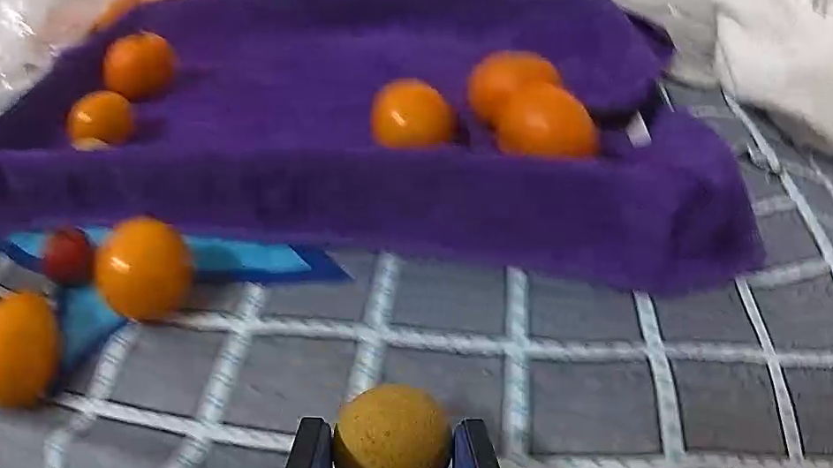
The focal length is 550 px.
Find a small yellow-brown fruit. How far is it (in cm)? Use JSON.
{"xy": [393, 442], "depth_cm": 11.1}
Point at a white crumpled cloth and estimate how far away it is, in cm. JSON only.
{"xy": [814, 49], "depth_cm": 19.3}
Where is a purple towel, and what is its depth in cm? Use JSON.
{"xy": [347, 173], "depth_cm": 17.2}
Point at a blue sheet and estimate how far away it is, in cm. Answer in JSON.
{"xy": [259, 261], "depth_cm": 18.8}
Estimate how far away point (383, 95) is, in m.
0.206
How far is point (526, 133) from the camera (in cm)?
18.1
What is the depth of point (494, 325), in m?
0.163
